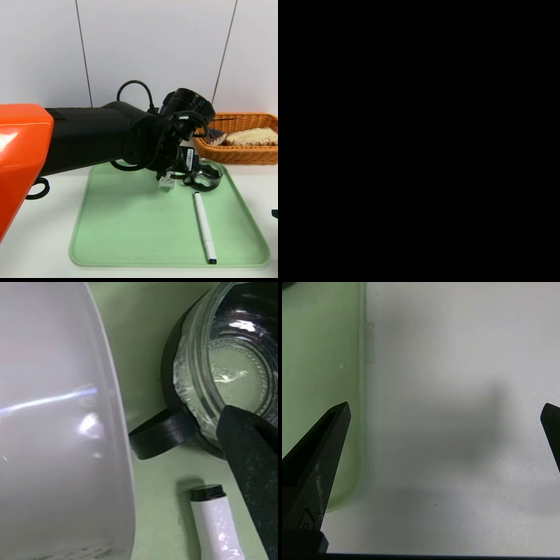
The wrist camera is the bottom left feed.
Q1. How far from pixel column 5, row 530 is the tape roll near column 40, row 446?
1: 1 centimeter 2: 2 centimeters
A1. 2: 2 centimeters

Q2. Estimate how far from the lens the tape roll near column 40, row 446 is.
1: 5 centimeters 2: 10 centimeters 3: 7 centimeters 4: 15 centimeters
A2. 2: 10 centimeters

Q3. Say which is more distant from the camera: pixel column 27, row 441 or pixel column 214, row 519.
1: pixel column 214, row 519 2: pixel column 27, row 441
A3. 1: pixel column 214, row 519

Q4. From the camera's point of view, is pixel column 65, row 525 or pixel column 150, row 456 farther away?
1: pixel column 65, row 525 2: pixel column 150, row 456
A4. 2: pixel column 150, row 456

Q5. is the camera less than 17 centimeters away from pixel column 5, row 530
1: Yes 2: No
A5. 1: Yes

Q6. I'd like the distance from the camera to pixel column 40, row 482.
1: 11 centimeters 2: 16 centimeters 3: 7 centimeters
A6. 1: 11 centimeters

